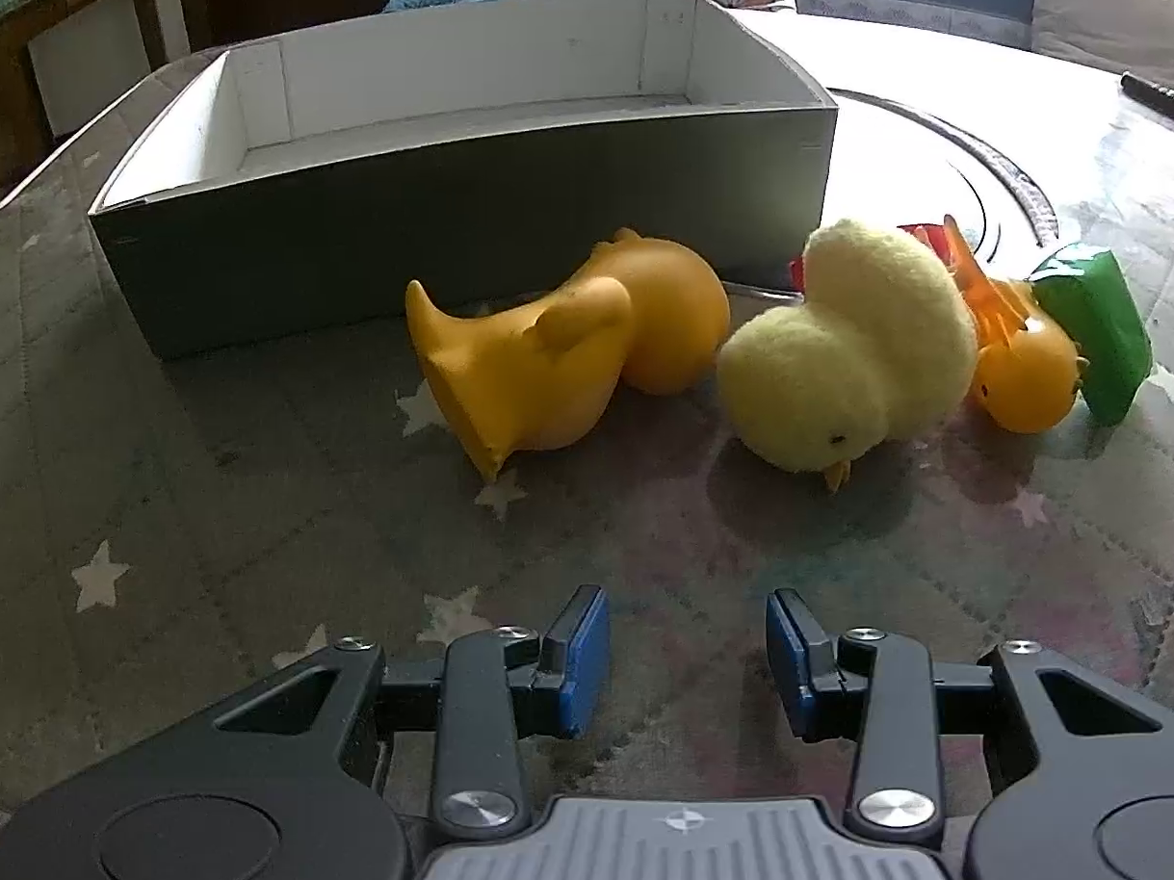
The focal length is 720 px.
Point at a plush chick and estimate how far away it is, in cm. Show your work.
Position in the image: (873, 359)
Opposite edges: (787, 306), (933, 424)
Size in the image = √((933 - 787)² + (424 - 306)²) = 188 px
Real size ≈ 5.3 cm
Distance = focal length · real size / size in the image = 720 · 5.3 / 188 = 20.3 cm
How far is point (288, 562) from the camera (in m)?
0.177
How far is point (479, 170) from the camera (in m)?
0.214
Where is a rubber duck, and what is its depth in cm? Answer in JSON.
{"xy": [525, 376], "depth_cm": 17.8}
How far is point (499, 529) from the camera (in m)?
0.192
